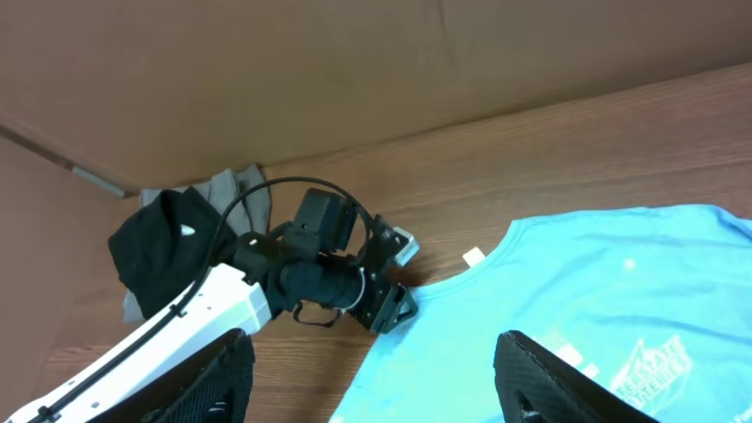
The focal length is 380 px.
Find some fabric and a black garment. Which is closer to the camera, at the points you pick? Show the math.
Fabric: pixel (228, 183), depth ≈ 74.7 cm
Black garment: pixel (158, 254), depth ≈ 67.8 cm
Compare the depths: 67.8 < 74.7
Answer: black garment
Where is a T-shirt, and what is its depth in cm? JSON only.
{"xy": [619, 283], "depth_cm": 48.9}
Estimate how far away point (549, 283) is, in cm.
52.0
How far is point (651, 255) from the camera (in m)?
0.491
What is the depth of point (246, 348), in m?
0.092
